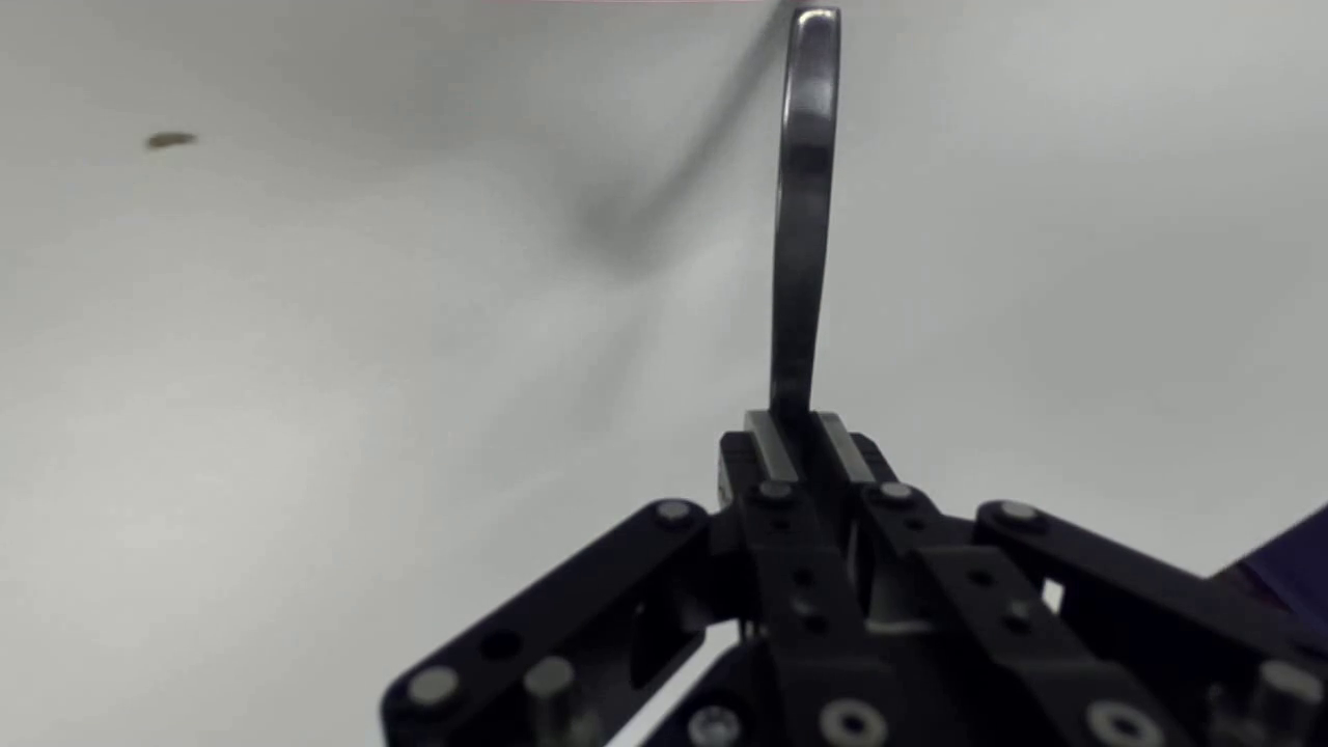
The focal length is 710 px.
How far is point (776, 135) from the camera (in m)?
0.164
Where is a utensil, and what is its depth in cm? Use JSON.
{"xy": [805, 209], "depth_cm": 15.0}
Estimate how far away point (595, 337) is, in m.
0.186
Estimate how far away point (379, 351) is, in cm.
16.5
